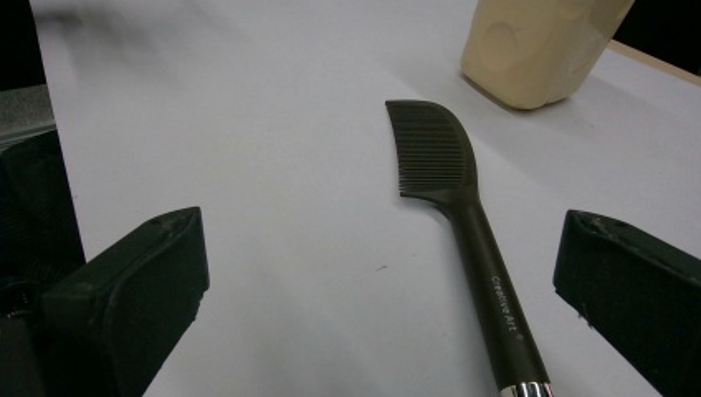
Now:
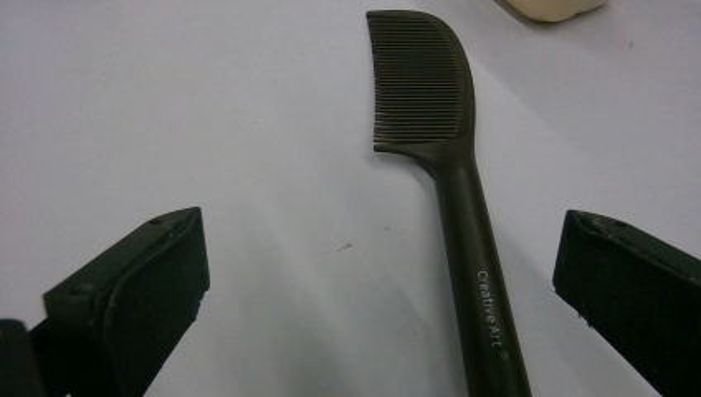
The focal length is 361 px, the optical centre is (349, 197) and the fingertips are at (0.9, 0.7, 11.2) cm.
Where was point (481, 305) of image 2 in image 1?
[497, 301]
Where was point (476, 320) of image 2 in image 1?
[493, 311]
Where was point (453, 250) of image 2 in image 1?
[470, 265]
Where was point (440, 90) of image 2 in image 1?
[447, 154]
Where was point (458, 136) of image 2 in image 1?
[465, 185]
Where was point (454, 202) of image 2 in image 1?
[467, 230]
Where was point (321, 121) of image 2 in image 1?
[356, 176]
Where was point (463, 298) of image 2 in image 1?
[481, 298]
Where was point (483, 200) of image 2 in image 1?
[490, 230]
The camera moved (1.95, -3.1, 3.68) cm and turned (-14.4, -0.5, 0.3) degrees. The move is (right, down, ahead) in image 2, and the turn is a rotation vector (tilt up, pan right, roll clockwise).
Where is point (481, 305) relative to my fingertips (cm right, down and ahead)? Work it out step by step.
In image 1: (497, 301)
Lens distortion: small
With the camera's turn undone = (497, 301) rotated by (14.4, 0.5, -0.3) degrees = (495, 207)
Disparity in y = 207 - 305 = -98 px
Pixels from centre = 207 - 197 = 10 px
Depth = (focal length · move down - pixels from centre · move ahead) / disparity = (361 · (-3.1) - 10 · 3.68) / (-98) = (-1119.1 - 36.8) / (-98) = -1155.9 / (-98) = 11.8 cm
Right of the camera = (x - centre x) · depth / focal length = (481 - 349) · 11.8 / 361 = 4.3 cm
Down from the camera = (y - centre y) · depth / focal length = (305 - 197) · 11.8 / 361 = 3.5 cm
From the fingertips = (right, down, depth) - fingertips = (4.3, 3.5, 11.8) - (0.9, 0.7, 11.2) = (3.4, 2.8, 0.6) cm
Would the fingertips close on that exact spot? no
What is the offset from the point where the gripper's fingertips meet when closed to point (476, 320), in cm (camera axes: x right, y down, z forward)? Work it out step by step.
In image 1: (493, 311)
Lens distortion: small
With the camera's turn undone = (493, 311) rotated by (14.4, 0.5, -0.3) degrees = (490, 216)
Disparity in y = 216 - 320 = -104 px
Pixels from centre = 216 - 197 = 19 px
Depth = (focal length · move down - pixels from centre · move ahead) / disparity = (361 · (-3.1) - 19 · 3.68) / (-104) = (-1119.1 - 69.92) / (-104) = -1189.02 / (-104) = 11.4 cm
Right of the camera = (x - centre x) · depth / focal length = (476 - 349) · 11.4 / 361 = 4.0 cm
Down from the camera = (y - centre y) · depth / focal length = (320 - 197) · 11.4 / 361 = 3.9 cm
From the fingertips = (right, down, depth) - fingertips = (4.0, 3.9, 11.4) - (0.9, 0.7, 11.2) = (3.1, 3.2, 0.2) cm
Would the fingertips close on that exact spot? no
